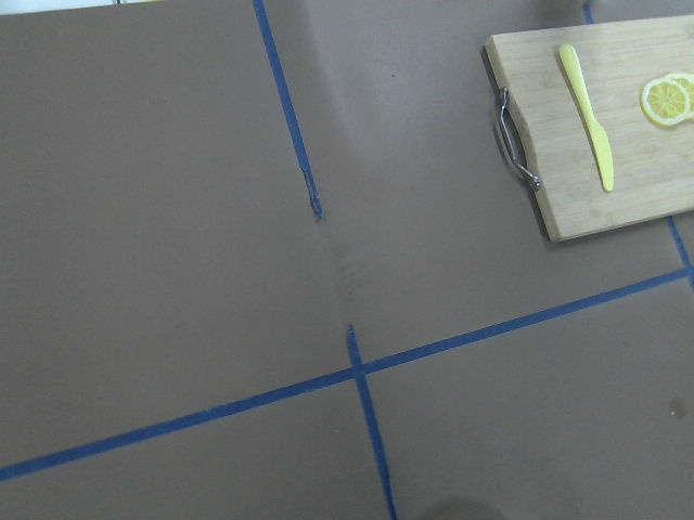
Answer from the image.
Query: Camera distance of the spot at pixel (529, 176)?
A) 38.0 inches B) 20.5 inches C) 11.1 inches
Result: B)
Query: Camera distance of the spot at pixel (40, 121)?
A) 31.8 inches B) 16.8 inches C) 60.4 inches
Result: B)
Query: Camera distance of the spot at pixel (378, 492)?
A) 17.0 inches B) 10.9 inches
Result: A)
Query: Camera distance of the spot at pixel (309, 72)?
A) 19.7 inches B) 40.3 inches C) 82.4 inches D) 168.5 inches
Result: A)
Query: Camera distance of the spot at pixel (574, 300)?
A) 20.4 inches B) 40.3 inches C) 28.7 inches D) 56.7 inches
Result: A)
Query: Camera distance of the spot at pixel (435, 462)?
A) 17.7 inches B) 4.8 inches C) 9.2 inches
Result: A)
